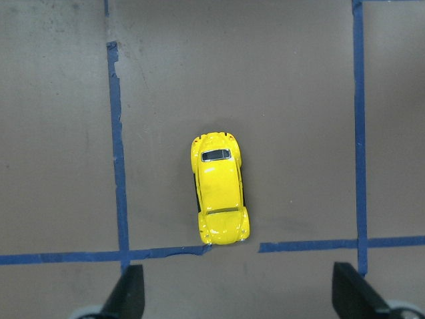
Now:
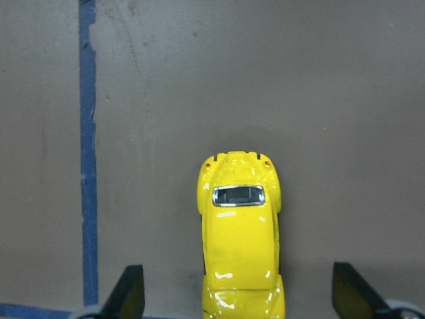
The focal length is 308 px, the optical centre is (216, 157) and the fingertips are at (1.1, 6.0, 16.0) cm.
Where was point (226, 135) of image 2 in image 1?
[205, 124]
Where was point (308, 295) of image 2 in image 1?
[264, 219]
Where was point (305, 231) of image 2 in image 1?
[258, 178]
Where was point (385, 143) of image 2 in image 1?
[298, 120]
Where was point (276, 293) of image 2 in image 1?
[243, 216]
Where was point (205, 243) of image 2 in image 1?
[198, 186]
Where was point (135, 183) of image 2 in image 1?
[149, 159]
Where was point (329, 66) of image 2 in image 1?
[262, 78]
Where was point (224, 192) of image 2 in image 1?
[207, 154]
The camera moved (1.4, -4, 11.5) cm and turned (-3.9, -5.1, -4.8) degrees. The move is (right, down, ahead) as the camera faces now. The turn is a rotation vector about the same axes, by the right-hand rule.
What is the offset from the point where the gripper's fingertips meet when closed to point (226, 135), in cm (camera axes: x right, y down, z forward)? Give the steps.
Same point in image 1: (205, 124)
Lens distortion: small
Without the rotation = (205, 124) rotated by (3.9, 5.1, 4.8) degrees = (236, 103)
Disparity in y = 103 - 135 = -32 px
Pixels from centre = 103 - 157 = -54 px
Depth = (focal length * move down - pixels from centre * move ahead) / disparity = (308 * (-4) - (-54) * 11.5) / (-32) = (-1232 - (-621)) / (-32) = -611 / (-32) = 19.1 cm
Right of the camera = (x - centre x) * depth / focal length = (226 - 216) * 19.1 / 308 = 0.6 cm
Down from the camera = (y - centre y) * depth / focal length = (135 - 157) * 19.1 / 308 = -1.4 cm
From the fingertips = (right, down, depth) - fingertips = (0.6, -1.4, 19.1) - (1.1, 6.0, 16.0) = (-0.5, -7.4, 3.1) cm
Between the fingers? no
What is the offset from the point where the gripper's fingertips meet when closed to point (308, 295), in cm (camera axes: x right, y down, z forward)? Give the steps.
Same point in image 1: (264, 219)
Lens distortion: small
Without the rotation = (264, 219) rotated by (3.9, 5.1, 4.8) degrees = (287, 203)
Disparity in y = 203 - 295 = -92 px
Pixels from centre = 203 - 157 = 46 px
Depth = (focal length * move down - pixels from centre * move ahead) / disparity = (308 * (-4) - 46 * 11.5) / (-92) = (-1232 - 529) / (-92) = -1761 / (-92) = 19.1 cm
Right of the camera = (x - centre x) * depth / focal length = (308 - 216) * 19.1 / 308 = 5.7 cm
Down from the camera = (y - centre y) * depth / focal length = (295 - 157) * 19.1 / 308 = 8.6 cm
From the fingertips = (right, down, depth) - fingertips = (5.7, 8.6, 19.1) - (1.1, 6.0, 16.0) = (4.6, 2.6, 3.1) cm
Between the fingers? no
